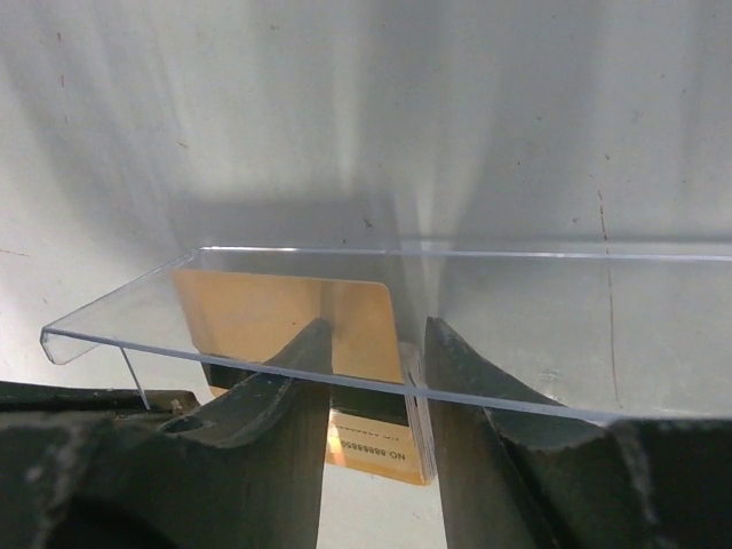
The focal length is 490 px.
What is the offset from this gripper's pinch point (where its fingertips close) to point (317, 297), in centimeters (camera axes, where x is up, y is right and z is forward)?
(1.0, -2.0, 1.5)

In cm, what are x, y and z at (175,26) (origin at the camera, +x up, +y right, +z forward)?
(7.5, -5.7, 14.9)

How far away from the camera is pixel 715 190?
0.347 feet

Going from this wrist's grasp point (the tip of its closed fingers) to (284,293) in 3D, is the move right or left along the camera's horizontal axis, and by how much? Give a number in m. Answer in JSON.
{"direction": "left", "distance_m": 0.032}

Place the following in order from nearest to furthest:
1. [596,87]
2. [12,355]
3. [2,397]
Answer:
[596,87], [2,397], [12,355]

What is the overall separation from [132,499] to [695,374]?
0.14 meters

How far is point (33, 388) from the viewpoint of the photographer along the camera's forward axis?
0.539 ft

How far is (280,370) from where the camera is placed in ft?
0.34

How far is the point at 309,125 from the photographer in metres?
0.14

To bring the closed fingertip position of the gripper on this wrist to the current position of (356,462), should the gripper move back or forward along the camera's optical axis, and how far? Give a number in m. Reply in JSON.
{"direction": "forward", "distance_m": 0.023}

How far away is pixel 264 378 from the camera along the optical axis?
0.328ft

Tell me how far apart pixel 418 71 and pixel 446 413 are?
83 millimetres

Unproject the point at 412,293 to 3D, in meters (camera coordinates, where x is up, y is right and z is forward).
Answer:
(-0.006, 0.014, 0.154)

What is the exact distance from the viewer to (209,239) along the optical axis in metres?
0.18

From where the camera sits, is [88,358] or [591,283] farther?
[88,358]

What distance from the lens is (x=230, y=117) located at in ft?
0.51

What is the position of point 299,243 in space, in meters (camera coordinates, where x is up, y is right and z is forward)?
(0.010, -0.022, 0.165)

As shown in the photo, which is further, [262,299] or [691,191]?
[262,299]

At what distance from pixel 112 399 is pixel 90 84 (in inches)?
4.37

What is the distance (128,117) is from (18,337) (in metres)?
0.19

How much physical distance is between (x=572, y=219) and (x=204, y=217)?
0.410 ft

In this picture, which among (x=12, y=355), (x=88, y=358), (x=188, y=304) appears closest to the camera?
(x=188, y=304)

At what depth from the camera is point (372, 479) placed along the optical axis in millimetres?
203

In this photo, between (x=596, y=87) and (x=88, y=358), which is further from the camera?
(x=88, y=358)

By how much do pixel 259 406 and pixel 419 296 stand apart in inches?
3.07

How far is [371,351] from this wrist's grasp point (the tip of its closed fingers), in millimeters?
8

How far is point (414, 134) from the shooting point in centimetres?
13.1
